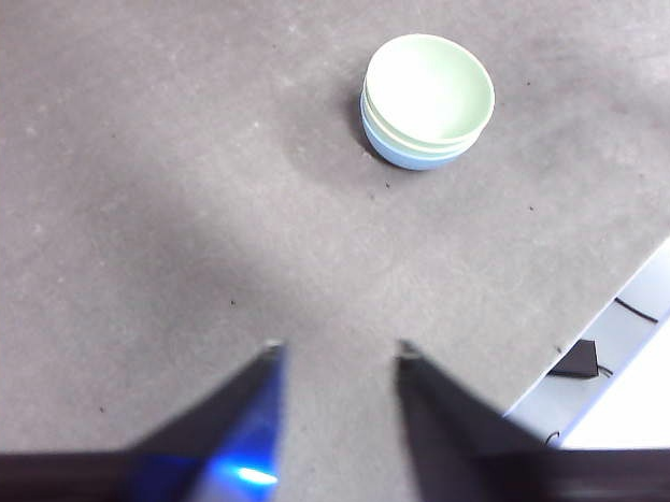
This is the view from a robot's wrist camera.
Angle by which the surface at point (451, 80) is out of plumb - 60°
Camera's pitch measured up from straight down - 25°
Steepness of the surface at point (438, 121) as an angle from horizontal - 34°
